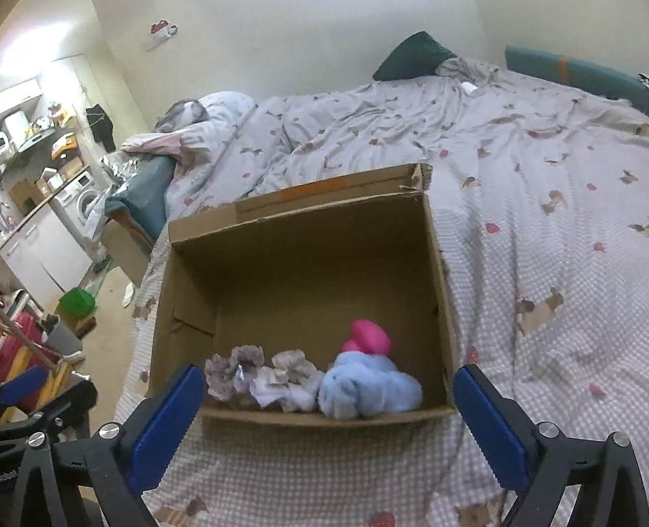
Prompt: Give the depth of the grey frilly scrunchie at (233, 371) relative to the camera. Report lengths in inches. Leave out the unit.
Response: 12.8

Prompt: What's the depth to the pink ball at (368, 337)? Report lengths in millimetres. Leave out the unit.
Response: 267

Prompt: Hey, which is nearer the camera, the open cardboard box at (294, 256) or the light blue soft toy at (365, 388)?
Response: light blue soft toy

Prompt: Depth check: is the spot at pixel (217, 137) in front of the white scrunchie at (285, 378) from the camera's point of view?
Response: No

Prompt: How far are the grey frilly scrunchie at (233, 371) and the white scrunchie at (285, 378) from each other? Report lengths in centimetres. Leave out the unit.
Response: 8.3

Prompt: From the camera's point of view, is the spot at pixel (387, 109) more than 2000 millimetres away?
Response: No

